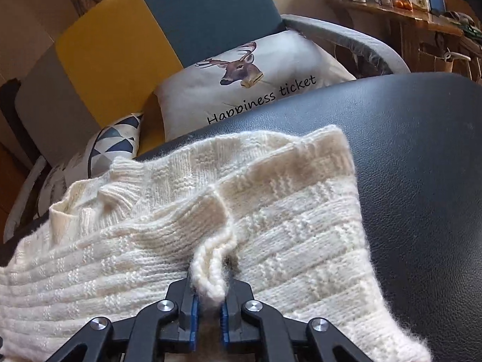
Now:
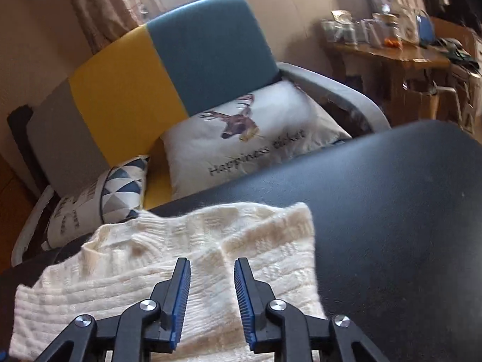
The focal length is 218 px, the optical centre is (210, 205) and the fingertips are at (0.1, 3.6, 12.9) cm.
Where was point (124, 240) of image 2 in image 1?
[96, 196]
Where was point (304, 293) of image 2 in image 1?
[353, 259]
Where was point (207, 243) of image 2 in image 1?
[197, 188]
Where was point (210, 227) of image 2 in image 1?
[201, 167]
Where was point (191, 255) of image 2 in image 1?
[174, 205]
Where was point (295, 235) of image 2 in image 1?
[329, 170]
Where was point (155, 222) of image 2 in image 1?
[132, 168]
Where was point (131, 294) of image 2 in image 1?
[93, 267]
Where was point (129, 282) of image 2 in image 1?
[90, 248]
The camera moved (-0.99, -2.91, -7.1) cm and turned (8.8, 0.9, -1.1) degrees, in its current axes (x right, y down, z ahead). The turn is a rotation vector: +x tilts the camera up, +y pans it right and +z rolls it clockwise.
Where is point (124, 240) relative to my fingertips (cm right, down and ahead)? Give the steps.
In image 1: (96, 196)
Lens distortion: too large to triangulate
Depth ~ 29.0 cm
Right of the camera ~ -12.2 cm
Down from the camera ~ 5.0 cm
From the fingertips = (right, down, depth) - fingertips = (-12.2, 5.0, 29.0) - (0.1, 3.6, 12.9) = (-12.3, 1.4, 16.1) cm
Would the fingertips close on that exact spot? no
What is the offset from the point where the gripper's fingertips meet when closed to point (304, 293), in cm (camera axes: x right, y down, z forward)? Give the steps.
In image 1: (353, 259)
Lens distortion: too large to triangulate
Depth ~ 15.1 cm
Right of the camera ~ 7.5 cm
Down from the camera ~ 6.9 cm
From the fingertips = (right, down, depth) - fingertips = (7.5, 6.9, 15.1) - (0.1, 3.6, 12.9) = (7.4, 3.3, 2.2) cm
Would the fingertips close on that exact spot? no
